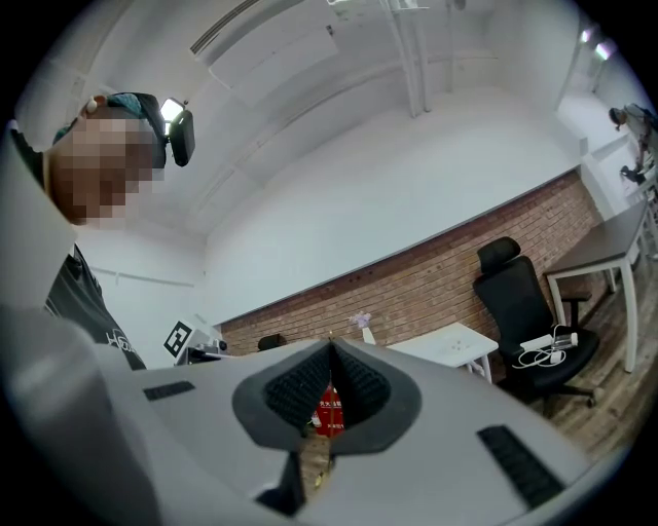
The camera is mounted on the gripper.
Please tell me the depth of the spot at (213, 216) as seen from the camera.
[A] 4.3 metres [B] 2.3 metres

[B]

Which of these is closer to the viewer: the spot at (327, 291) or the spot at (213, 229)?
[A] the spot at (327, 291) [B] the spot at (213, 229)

[A]

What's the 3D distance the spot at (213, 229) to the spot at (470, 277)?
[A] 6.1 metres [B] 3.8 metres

[B]

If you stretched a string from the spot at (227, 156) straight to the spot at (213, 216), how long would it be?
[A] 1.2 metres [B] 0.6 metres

[A]

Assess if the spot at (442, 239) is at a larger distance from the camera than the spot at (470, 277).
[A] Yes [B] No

[A]

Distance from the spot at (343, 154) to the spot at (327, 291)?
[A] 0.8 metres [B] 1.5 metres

[B]

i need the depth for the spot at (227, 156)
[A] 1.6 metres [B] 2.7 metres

[A]

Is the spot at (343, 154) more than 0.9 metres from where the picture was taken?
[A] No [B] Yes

[B]

